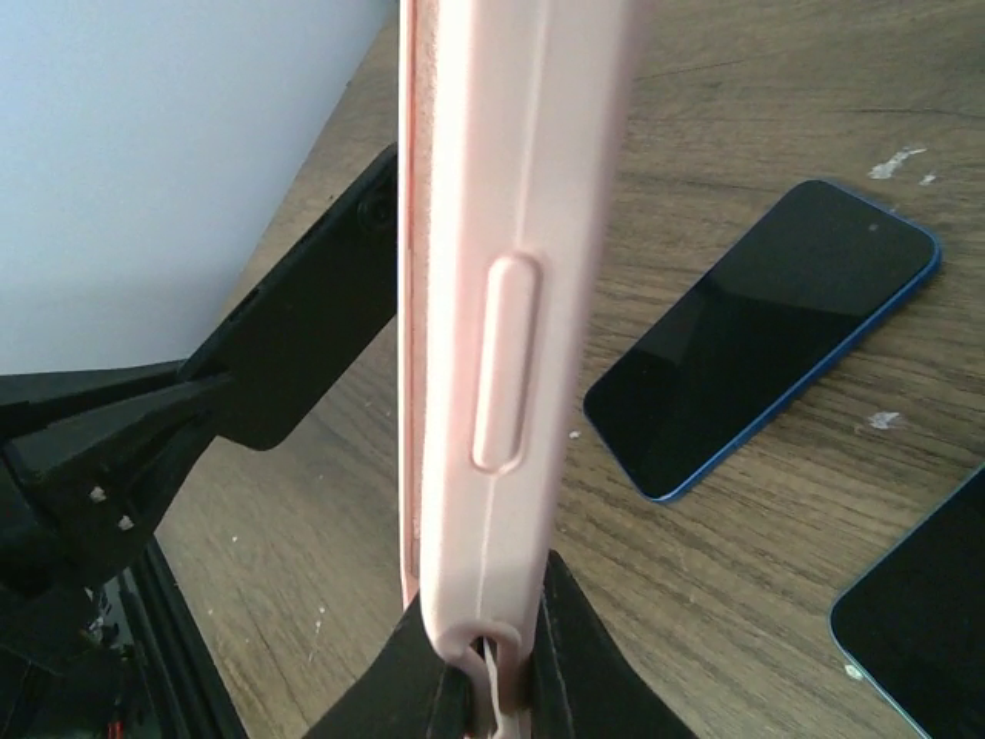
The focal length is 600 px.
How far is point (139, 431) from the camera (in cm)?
20.8
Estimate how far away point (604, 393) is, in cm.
29.0
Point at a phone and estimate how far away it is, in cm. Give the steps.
Pixel: (828, 260)
Edge pixels: (613, 453), (885, 211)
Span in pixels = sqrt((885 - 613)^2 + (453 - 211)^2) = 364 px
Actual span: about 14.6 cm
Distance = focal length * actual span / span in pixels = 600 * 14.6 / 364 = 24.1 cm
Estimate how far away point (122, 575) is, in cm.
56.3
